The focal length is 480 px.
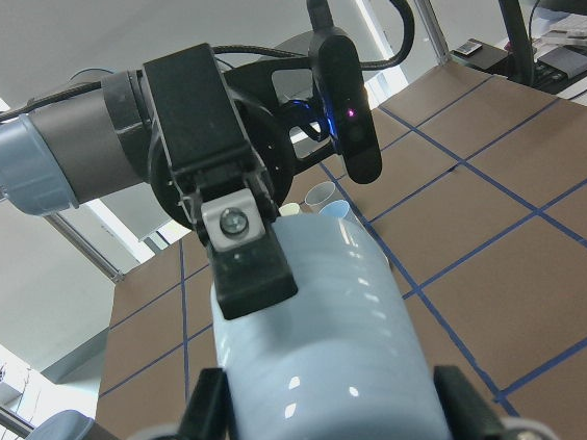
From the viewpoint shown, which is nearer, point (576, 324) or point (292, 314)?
point (292, 314)

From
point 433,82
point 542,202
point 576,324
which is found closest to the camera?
point 576,324

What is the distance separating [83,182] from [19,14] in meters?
2.046

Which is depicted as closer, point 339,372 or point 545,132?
point 339,372

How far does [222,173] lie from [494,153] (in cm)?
94.6

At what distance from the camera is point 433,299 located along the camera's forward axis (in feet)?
2.612

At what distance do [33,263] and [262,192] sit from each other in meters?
2.851

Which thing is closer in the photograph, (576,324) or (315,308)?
(315,308)

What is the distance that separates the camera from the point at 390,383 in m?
0.126

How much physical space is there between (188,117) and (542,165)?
881 millimetres

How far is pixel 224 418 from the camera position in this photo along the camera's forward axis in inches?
5.67

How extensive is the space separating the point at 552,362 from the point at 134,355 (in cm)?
89.6

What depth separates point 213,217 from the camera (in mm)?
143

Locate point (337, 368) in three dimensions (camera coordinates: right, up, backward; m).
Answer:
(0.012, -0.039, -0.128)

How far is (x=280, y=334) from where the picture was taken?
142 millimetres

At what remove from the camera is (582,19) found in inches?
50.34

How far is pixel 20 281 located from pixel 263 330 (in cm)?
293.7

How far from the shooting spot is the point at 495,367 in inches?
25.72

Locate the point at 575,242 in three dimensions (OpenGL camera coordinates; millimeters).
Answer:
(425, -35, -729)

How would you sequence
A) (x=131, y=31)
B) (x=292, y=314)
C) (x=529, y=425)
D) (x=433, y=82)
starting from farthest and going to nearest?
(x=131, y=31)
(x=433, y=82)
(x=292, y=314)
(x=529, y=425)

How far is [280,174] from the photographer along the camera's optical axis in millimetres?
252

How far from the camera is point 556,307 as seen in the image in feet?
2.199

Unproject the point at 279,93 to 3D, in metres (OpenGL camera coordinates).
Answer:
(-0.008, 0.075, -0.286)
